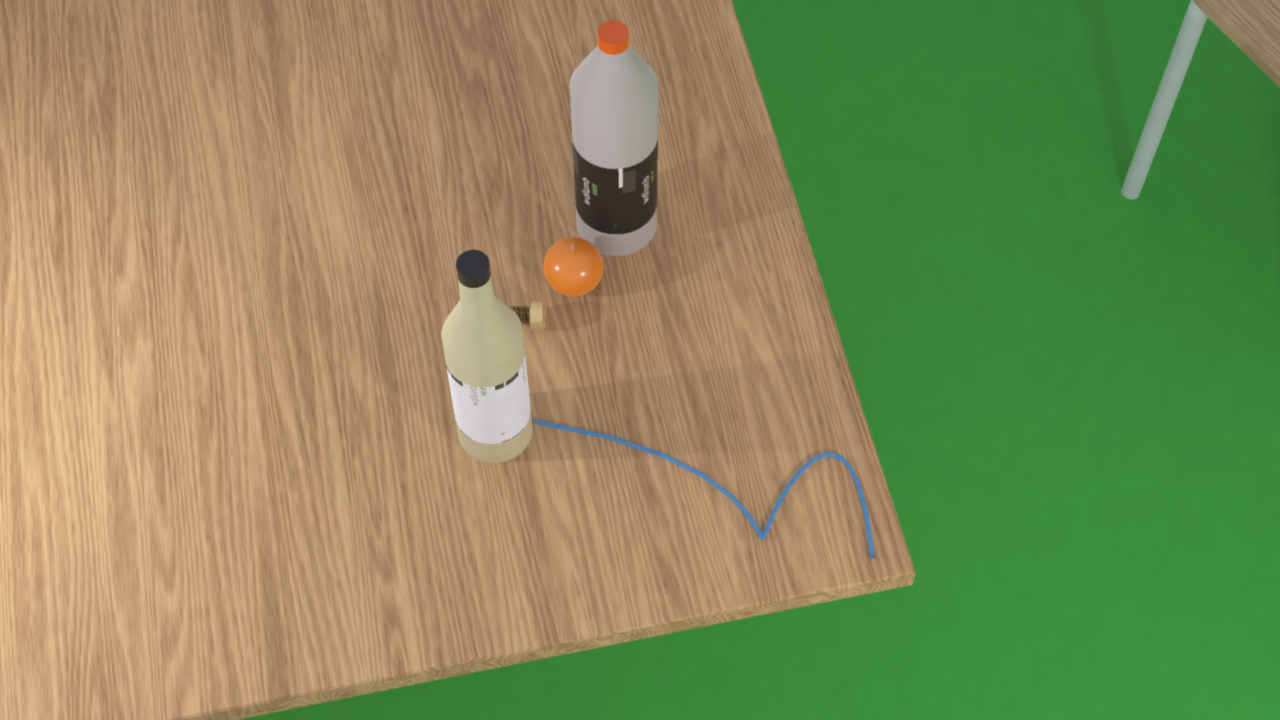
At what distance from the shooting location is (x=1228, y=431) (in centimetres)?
263.6

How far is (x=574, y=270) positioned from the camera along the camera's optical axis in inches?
76.61

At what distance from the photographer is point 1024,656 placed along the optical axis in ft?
8.065

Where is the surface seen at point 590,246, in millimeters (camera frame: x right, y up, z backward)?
(-52, 119, -1962)

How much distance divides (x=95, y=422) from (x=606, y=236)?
56.4cm

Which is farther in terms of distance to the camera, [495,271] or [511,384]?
[495,271]

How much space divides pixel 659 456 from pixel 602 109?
35.4 centimetres

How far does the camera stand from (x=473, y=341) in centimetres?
171.1

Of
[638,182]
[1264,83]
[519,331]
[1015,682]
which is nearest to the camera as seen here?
[519,331]

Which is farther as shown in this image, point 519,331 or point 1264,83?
point 1264,83

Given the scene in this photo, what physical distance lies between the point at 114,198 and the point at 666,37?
0.655 meters

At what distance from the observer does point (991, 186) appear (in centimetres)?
286.1

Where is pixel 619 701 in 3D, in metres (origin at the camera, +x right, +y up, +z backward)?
(-0.027, -0.444, -2.426)

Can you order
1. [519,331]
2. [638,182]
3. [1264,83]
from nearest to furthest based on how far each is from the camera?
[519,331] → [638,182] → [1264,83]

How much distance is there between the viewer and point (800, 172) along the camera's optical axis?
2875 mm

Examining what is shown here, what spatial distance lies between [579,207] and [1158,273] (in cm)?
115.4

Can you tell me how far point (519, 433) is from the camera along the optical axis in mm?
1859

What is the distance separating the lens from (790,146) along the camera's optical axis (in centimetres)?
290.2

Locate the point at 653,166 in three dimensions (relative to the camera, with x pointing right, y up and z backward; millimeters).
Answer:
(14, 200, -1924)

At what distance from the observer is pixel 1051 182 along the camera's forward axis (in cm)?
286.5

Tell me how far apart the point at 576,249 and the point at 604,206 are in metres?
0.054

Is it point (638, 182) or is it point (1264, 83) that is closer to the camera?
point (638, 182)

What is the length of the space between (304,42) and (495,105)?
0.806ft
